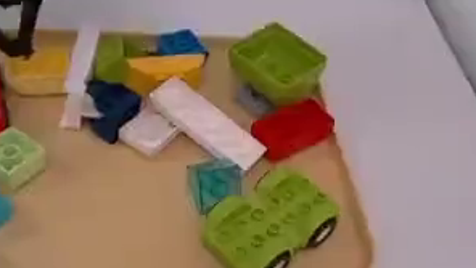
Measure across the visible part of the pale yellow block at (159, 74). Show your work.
Physical span ≈ 6.0 cm
Opposite edges: (127, 77), (201, 72)
Span in pixels = √((201 - 127)² + (77 - 72)²) = 74 px
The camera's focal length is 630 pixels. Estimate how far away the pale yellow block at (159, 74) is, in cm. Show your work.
Depth = focal length · physical span / span in pixels = 630 · 6.0 / 74 = 51.1 cm
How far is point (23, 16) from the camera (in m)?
0.424
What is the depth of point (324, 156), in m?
0.526
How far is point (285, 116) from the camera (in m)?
0.514
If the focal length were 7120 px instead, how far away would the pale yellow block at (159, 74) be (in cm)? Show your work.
Depth = focal length · physical span / span in pixels = 7120 · 6.0 / 74 = 577.3 cm
